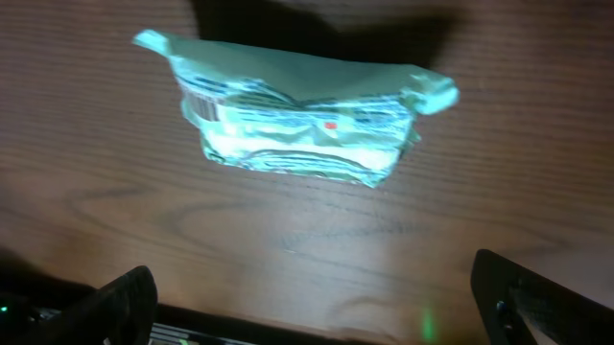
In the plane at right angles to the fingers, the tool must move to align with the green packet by 0.002 m left and 0.040 m up.
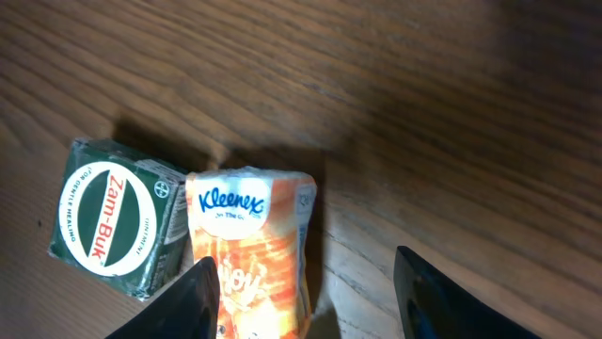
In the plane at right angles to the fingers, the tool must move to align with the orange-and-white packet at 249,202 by 0.020 m left and 0.007 m up.
